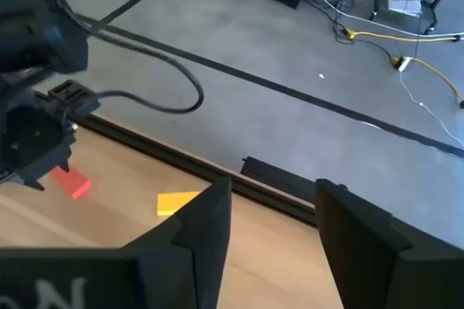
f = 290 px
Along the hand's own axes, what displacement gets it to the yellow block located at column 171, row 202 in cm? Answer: left: 11.8, down: 15.8, forward: 25.9
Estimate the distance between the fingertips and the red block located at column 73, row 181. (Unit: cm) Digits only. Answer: 39.6
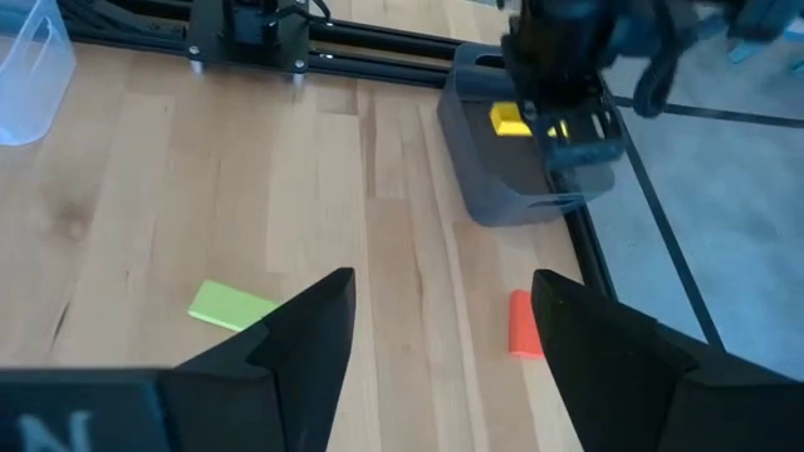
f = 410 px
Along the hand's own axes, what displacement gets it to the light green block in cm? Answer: left: 15.6, down: 12.1, forward: 18.6
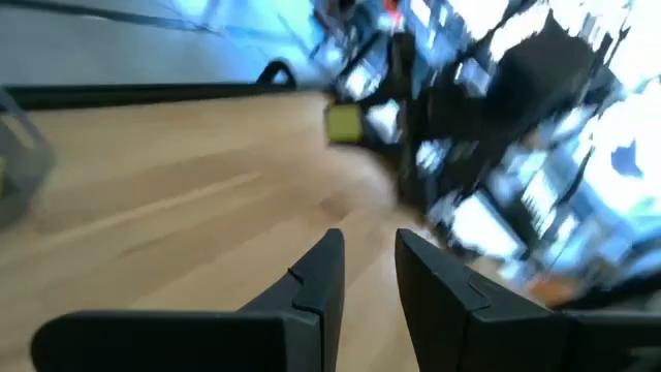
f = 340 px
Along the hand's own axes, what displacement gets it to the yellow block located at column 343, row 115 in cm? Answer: left: 0.1, up: 1.0, forward: 25.1
